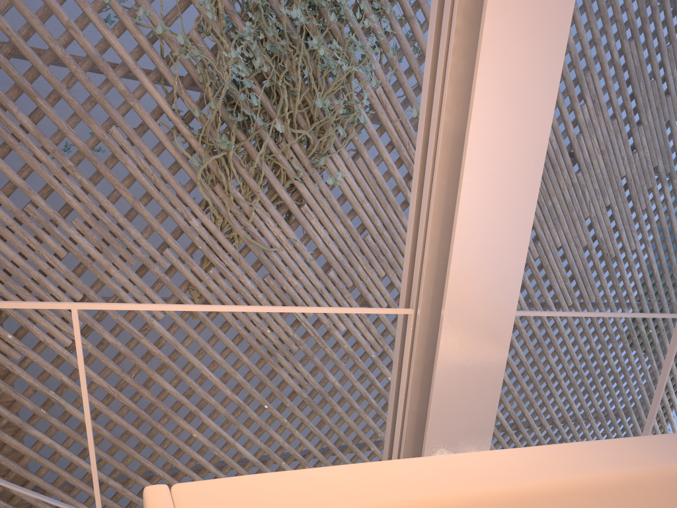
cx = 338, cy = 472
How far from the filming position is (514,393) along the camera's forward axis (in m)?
3.31

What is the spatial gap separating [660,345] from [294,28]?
128 inches

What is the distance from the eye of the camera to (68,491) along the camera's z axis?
2380mm

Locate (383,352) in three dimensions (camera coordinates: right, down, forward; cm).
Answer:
(23, -62, 283)

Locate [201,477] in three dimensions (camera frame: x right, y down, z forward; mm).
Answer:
(-656, 21, 2600)

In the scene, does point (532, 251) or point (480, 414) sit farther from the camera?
point (532, 251)

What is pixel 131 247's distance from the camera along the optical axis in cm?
204

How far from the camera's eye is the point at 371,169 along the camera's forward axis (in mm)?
2364

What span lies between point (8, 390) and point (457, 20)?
6.22ft

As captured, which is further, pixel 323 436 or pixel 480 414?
pixel 323 436

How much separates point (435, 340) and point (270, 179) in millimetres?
1559

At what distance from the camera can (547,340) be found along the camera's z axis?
480 centimetres

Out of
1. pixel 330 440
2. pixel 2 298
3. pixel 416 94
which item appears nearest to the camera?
pixel 2 298

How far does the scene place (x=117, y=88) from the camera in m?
1.84

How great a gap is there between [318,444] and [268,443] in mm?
290

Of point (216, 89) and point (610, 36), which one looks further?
point (610, 36)

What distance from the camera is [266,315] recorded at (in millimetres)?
2386

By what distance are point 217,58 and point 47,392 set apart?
1.35 metres

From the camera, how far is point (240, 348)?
3.81 meters

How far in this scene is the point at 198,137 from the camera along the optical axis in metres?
2.02

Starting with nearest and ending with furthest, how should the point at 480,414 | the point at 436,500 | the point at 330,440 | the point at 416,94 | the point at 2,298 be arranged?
the point at 436,500 < the point at 480,414 < the point at 2,298 < the point at 416,94 < the point at 330,440

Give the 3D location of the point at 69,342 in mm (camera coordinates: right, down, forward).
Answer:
(-1021, -495, 2062)

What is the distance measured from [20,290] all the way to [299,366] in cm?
114
